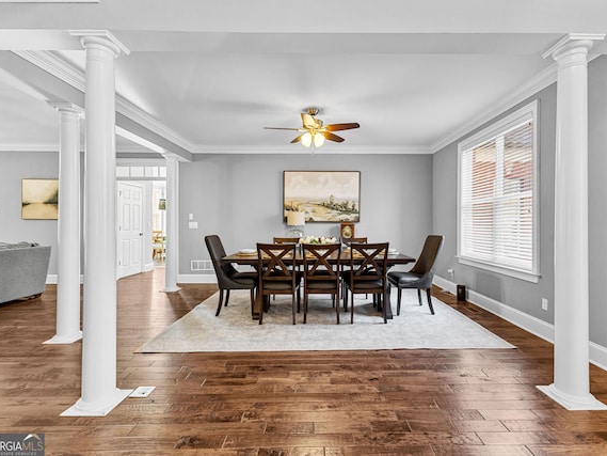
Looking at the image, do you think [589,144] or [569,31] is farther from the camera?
[589,144]

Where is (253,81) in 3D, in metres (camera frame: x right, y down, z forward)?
(-0.49, -1.44, 3.57)

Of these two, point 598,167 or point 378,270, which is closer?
point 598,167

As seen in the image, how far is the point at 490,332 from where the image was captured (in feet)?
11.6

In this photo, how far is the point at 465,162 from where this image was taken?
522cm

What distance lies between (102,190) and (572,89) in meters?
2.95

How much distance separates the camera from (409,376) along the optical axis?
2.59 meters

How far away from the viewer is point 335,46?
233 centimetres

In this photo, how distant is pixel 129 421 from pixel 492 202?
171 inches

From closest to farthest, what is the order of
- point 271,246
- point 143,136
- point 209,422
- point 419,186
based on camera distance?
point 209,422 < point 271,246 < point 143,136 < point 419,186

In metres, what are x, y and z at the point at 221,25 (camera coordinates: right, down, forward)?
(-0.49, -1.22, 2.19)

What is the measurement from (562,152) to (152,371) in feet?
10.6

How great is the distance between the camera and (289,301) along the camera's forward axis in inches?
202

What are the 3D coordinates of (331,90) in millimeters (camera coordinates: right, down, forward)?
(296, -1448, 3772)

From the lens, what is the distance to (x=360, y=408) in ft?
7.08

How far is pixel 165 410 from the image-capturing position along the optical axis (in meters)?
2.18

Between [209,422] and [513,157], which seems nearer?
[209,422]

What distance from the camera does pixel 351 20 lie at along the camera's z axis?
2.17 meters

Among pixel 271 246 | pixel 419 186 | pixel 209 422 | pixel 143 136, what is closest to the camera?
pixel 209 422

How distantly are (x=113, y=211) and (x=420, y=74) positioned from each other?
2862mm

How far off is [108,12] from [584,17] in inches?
112

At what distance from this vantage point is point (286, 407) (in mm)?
2190

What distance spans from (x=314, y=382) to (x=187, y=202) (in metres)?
4.97
